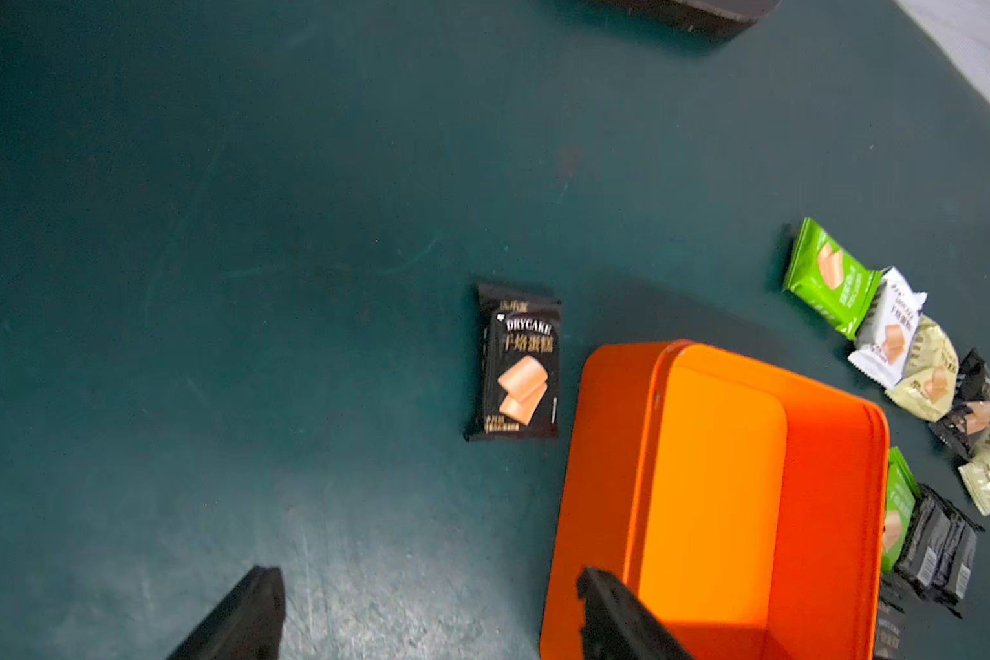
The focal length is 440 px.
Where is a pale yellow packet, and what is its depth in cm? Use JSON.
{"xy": [923, 393], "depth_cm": 34.8}
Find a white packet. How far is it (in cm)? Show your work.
Pixel: (888, 328)
Edges: (871, 378), (907, 283)
Apparent size = sqrt((907 - 871)^2 + (378 - 283)^2) = 102 px
True size ≈ 8.1 cm
Depth = focal length * true size / apparent size = 440 * 8.1 / 102 = 34.9 cm
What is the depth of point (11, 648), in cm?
16.3
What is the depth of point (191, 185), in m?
0.188
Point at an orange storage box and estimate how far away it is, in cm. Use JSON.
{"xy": [725, 490], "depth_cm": 28.4}
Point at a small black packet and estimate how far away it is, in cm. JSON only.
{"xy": [518, 399], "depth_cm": 22.2}
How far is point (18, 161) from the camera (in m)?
0.167
